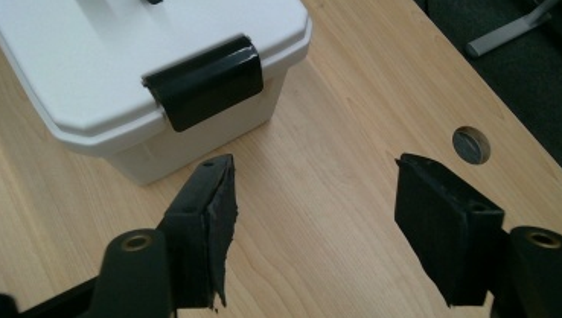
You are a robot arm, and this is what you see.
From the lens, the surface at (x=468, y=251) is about 6.8 centimeters away.
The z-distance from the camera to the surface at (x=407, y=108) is 38.2 centimeters.
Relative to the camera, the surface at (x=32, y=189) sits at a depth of 29.9 centimeters.
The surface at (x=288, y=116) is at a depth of 35.8 centimeters.
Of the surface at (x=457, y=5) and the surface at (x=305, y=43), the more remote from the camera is the surface at (x=457, y=5).
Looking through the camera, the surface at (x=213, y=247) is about 7.4 centimeters away.
